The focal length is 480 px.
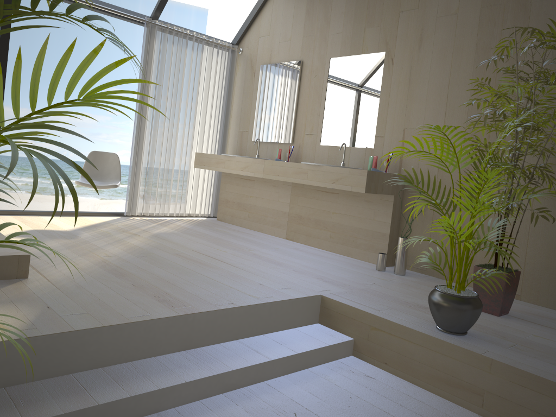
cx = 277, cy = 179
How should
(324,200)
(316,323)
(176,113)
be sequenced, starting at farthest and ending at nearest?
(176,113) > (324,200) > (316,323)

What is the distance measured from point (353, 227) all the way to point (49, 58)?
12.6 m

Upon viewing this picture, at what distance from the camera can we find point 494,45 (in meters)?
3.55

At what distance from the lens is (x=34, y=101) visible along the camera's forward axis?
998 millimetres

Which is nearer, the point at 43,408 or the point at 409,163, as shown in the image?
the point at 43,408

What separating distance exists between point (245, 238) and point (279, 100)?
62.5 inches

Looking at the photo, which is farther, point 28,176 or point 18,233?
point 28,176

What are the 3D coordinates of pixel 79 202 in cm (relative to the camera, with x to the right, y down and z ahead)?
(-597, 68, 1446)

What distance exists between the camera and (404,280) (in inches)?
139

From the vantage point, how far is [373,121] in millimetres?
4323

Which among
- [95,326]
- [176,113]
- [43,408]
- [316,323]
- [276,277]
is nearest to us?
[43,408]

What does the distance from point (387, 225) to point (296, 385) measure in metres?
2.03

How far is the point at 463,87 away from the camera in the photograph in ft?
12.2

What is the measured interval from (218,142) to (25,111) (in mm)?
10209

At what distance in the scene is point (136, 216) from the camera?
5236 mm

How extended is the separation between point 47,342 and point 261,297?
45.0 inches

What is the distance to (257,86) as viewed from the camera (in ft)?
18.2

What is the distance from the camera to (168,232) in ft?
14.6

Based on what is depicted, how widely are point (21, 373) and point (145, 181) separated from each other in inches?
137

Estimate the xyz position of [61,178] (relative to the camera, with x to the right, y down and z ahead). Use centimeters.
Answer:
(-640, -4, 1417)

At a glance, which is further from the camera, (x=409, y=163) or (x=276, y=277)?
(x=409, y=163)

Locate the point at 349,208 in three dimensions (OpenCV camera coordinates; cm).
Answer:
(64, 26, 428)

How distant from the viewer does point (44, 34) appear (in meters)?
13.6
